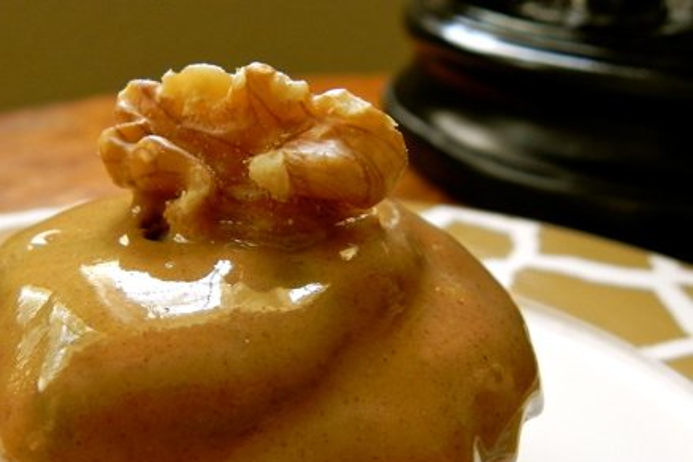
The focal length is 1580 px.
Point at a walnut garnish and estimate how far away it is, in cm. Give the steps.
Pixel: (249, 153)
Opposite edges: (100, 143), (405, 165)
Size in the image = √((405 - 100)² + (165 - 143)²) = 306 px
Real size ≈ 3.2 cm
Distance = focal length · real size / size in the image = 1580 · 3.2 / 306 = 16.5 cm
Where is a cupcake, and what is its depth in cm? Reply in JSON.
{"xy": [230, 392], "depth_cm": 15.4}
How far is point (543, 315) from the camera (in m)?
0.221
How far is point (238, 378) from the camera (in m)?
0.154
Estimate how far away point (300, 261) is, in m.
0.164
